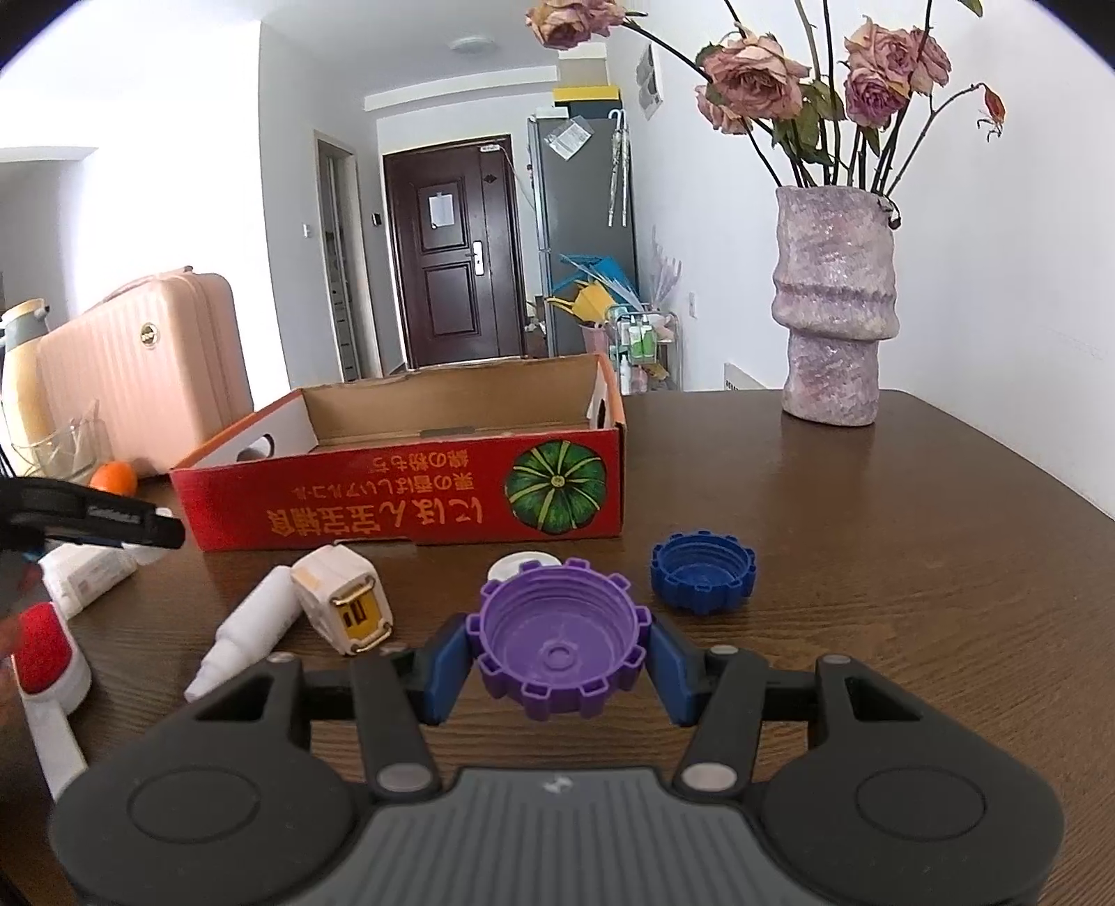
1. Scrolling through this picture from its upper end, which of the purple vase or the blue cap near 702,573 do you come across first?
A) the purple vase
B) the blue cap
A
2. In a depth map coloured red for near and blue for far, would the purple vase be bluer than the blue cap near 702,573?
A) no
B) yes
B
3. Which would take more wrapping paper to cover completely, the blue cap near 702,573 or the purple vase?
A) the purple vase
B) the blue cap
A
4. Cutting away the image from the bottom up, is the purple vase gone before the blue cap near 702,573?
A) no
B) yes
A
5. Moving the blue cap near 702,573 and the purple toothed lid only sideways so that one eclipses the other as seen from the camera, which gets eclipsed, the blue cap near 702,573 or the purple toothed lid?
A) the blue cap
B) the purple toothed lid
A
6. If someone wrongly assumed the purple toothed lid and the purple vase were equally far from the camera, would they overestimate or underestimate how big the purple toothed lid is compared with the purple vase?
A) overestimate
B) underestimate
A
